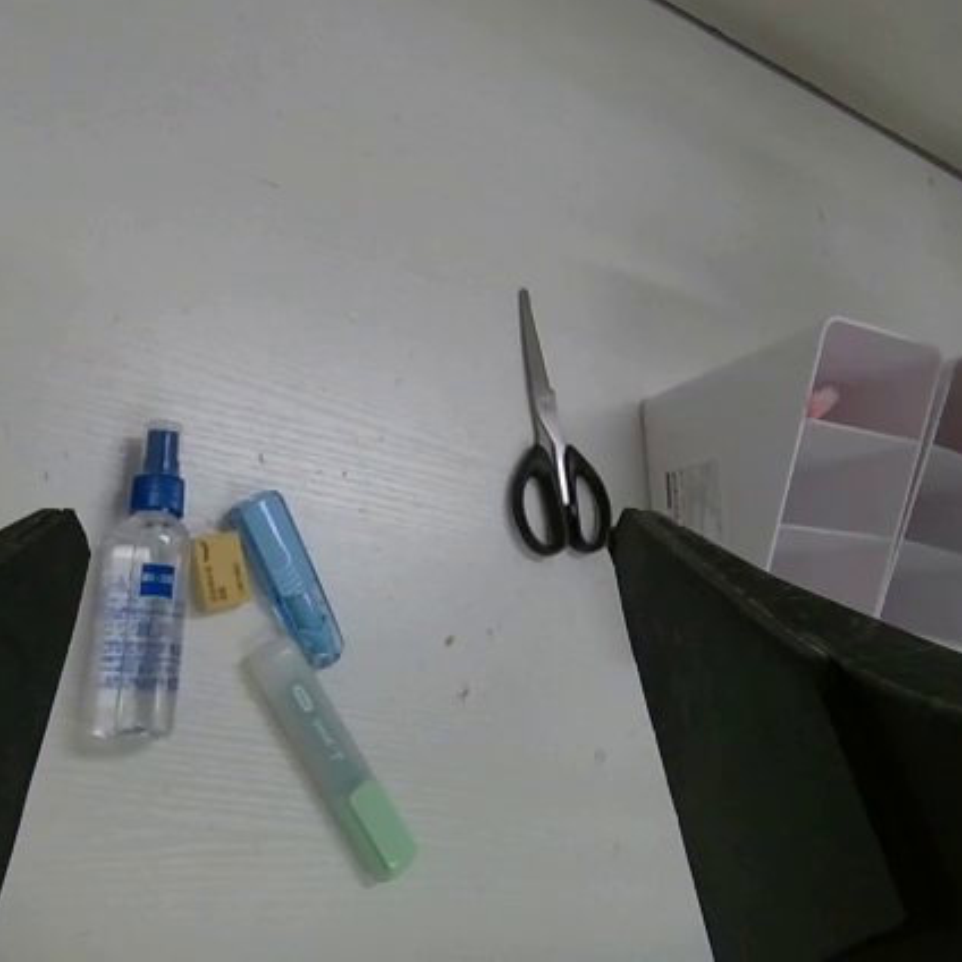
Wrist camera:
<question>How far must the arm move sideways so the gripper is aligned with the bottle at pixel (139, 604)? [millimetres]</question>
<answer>91mm to the left, roughly.</answer>
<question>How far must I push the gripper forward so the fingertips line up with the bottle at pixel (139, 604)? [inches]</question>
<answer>3.4in ahead.</answer>
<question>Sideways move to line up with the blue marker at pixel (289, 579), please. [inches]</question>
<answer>It's 1.4in to the left.</answer>
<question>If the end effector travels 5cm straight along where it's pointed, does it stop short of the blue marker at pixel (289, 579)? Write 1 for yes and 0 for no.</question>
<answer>1</answer>
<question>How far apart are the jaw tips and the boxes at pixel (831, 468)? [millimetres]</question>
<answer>441mm.</answer>
